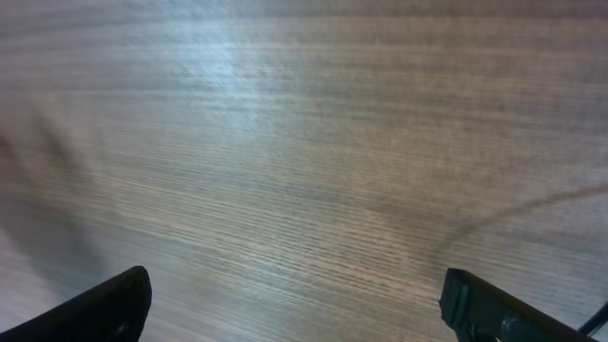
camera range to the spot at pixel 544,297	6.0 in
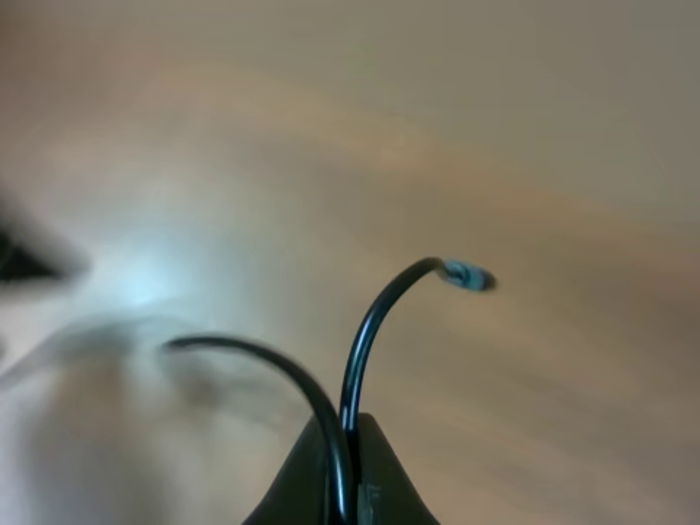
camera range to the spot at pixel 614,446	14.5 in
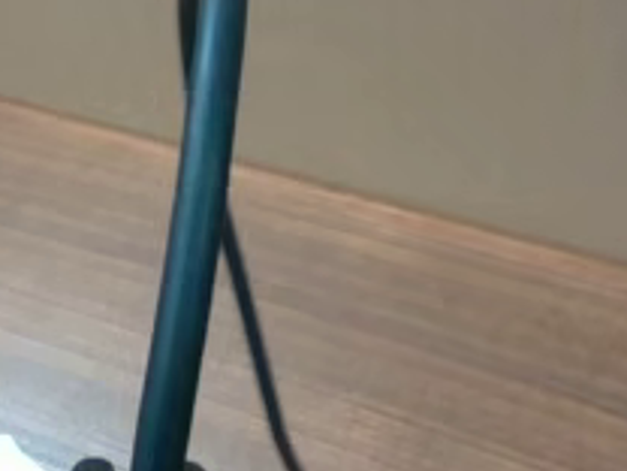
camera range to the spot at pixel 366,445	19.9 in
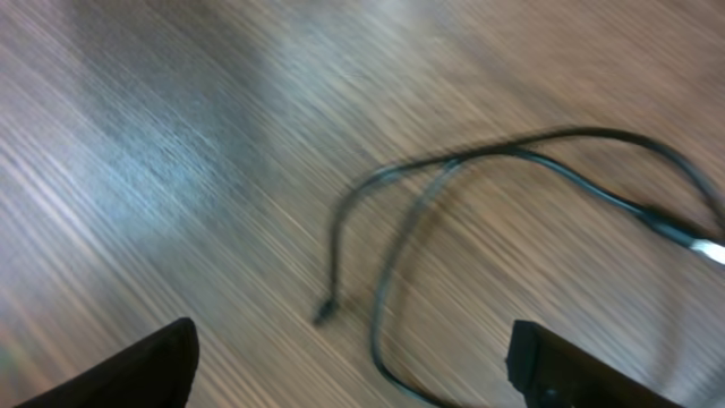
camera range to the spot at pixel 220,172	6.8 in
